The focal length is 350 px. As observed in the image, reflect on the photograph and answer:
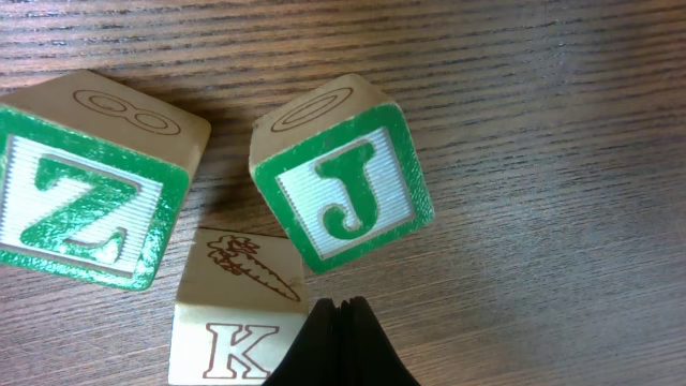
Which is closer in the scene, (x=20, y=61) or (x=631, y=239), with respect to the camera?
(x=20, y=61)

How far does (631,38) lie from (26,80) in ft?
0.507

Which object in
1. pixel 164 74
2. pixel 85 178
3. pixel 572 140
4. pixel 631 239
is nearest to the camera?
pixel 85 178

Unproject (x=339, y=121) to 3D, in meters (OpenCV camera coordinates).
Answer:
(-0.001, -0.013, 0.063)

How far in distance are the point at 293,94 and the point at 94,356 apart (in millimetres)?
111

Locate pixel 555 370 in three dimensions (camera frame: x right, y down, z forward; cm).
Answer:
(11.0, 9.2, 17.9)

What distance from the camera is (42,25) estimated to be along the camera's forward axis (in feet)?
0.234

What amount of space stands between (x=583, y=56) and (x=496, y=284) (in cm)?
8.6

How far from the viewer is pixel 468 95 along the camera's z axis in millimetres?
97

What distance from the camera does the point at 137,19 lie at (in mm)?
74

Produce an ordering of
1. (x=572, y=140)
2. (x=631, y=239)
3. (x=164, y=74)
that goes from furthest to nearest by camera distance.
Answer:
1. (x=631, y=239)
2. (x=572, y=140)
3. (x=164, y=74)

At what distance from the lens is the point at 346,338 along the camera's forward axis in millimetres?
73

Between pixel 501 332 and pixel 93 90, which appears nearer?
pixel 93 90

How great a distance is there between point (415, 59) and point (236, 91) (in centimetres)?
4.6

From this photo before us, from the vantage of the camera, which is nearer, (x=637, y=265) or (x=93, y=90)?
(x=93, y=90)

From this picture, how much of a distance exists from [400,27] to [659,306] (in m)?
0.189

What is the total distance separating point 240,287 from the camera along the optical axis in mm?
85

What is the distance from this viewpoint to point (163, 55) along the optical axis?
3.07 inches

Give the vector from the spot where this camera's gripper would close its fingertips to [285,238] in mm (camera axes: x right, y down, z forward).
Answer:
(-17, -20, 12)

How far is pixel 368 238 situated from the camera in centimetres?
7.5

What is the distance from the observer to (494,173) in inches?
4.40

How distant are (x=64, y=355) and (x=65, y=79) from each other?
9.6cm

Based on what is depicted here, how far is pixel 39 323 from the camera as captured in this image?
0.347 feet

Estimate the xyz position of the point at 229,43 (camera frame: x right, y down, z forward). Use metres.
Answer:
(-0.026, -0.035, 0.080)

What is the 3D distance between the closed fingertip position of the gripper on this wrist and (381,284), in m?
0.033

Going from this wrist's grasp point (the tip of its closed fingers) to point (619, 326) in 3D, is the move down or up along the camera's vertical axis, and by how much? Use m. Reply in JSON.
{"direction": "down", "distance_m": 0.032}

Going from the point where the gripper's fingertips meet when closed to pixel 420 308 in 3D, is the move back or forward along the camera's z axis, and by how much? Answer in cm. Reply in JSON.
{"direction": "forward", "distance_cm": 4.0}
